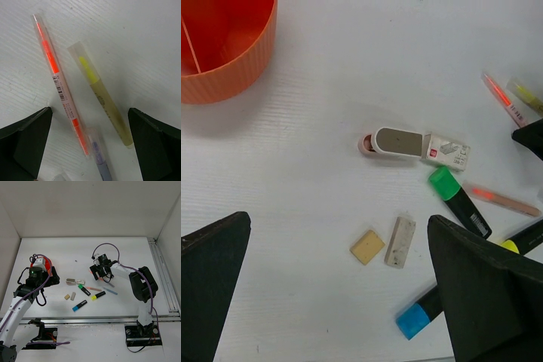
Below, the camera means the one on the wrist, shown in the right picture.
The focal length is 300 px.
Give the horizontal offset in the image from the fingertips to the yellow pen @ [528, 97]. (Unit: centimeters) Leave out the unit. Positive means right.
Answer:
24.4
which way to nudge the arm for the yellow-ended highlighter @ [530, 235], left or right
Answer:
right
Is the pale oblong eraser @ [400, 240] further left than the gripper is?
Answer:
no
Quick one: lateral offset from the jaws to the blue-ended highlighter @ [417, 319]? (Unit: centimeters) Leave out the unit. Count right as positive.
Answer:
8.3
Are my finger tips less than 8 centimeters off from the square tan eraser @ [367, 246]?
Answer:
no
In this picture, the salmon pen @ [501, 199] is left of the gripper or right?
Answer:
right
